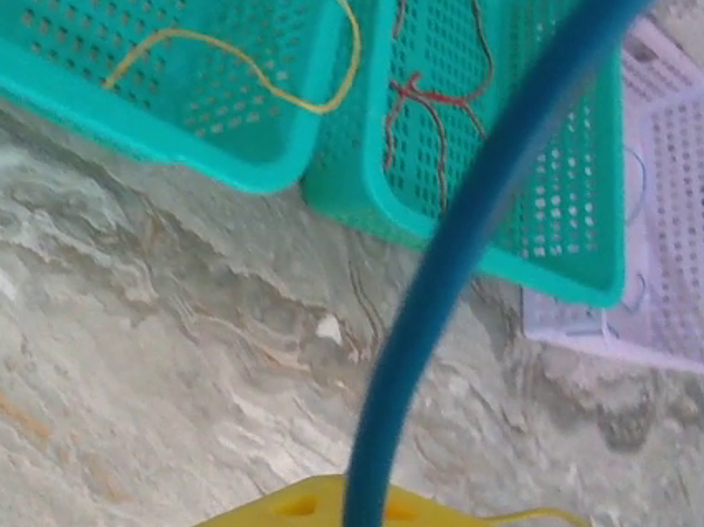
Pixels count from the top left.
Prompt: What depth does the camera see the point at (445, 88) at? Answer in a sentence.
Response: The point at (445, 88) has a depth from the camera of 54.3 cm.

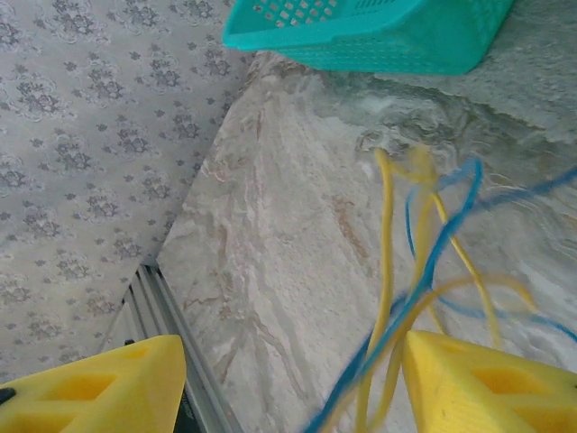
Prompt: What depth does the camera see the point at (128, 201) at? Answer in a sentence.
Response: The point at (128, 201) has a depth from the camera of 57.9 cm.

